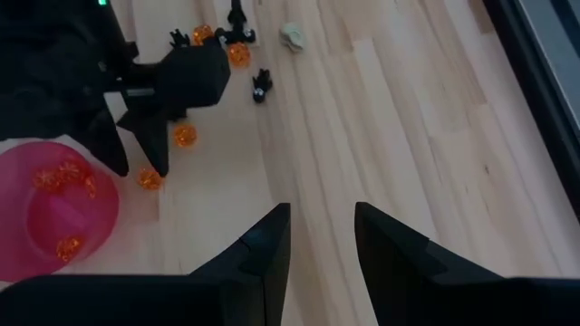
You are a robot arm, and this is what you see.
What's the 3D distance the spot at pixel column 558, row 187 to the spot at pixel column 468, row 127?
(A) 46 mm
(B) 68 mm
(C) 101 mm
C
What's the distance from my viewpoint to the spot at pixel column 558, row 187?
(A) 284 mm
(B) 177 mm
A
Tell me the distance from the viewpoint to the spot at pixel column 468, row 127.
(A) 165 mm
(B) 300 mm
B
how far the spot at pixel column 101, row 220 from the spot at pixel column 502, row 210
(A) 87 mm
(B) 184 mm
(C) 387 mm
C
